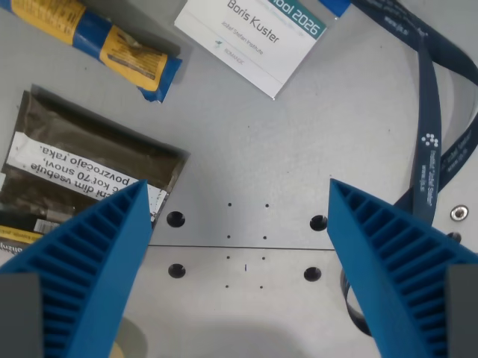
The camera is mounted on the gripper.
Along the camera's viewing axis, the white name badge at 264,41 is 37.2 centimeters out.
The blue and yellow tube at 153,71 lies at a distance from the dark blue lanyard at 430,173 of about 25.9 centimeters.
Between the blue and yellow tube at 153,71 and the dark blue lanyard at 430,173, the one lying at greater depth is the dark blue lanyard.
